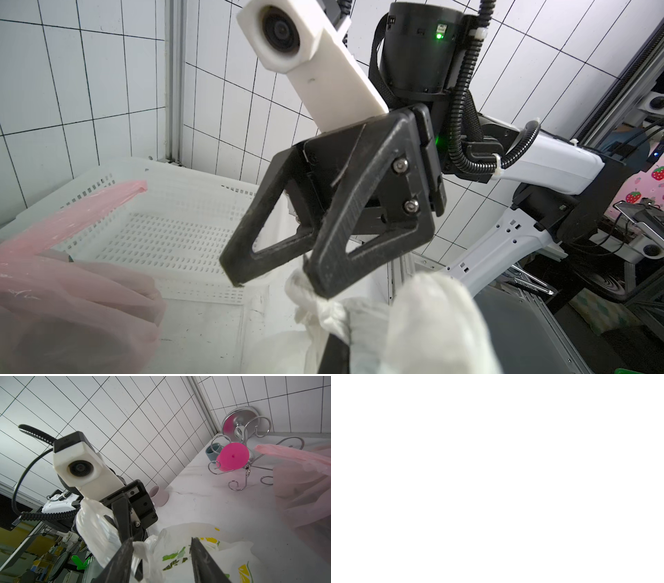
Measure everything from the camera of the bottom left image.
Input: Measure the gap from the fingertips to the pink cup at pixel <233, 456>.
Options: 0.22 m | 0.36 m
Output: 0.36 m
